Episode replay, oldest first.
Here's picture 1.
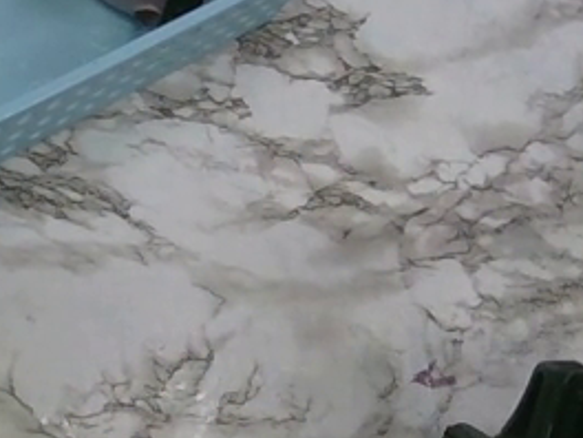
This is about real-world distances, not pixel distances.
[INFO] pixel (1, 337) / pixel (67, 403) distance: 0.04 m
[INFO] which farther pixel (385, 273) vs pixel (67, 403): Pixel (385, 273)
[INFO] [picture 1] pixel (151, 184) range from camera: 0.42 m
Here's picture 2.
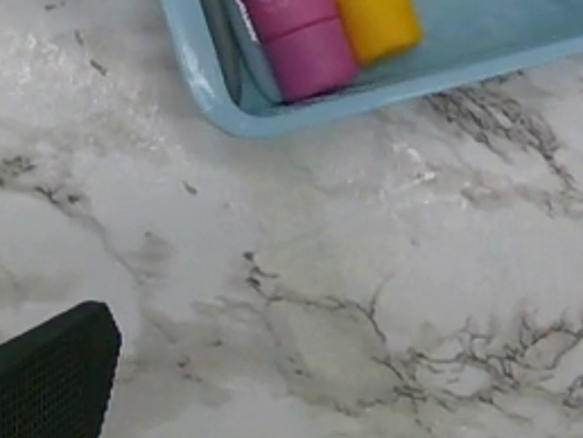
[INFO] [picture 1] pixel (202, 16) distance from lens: 0.36 m
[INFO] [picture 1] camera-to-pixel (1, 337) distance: 0.36 m
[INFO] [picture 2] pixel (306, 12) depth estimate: 0.30 m
